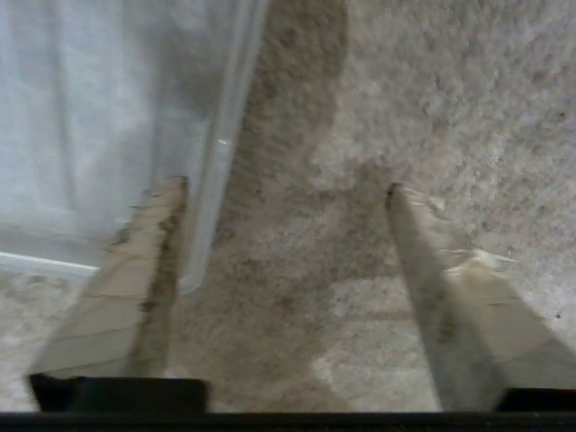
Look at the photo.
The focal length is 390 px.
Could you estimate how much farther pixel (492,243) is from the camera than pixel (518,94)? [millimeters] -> Around 46 mm deeper.
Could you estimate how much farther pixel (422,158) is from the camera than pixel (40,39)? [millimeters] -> Around 38 mm deeper.
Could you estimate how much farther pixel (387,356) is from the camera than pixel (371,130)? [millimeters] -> Around 102 mm deeper.
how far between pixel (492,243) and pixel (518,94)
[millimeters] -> 74 mm or so.
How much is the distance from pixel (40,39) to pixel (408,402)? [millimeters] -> Looks like 306 mm.
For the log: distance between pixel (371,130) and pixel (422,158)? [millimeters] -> My estimate is 25 mm.
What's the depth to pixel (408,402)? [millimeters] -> 286 mm.
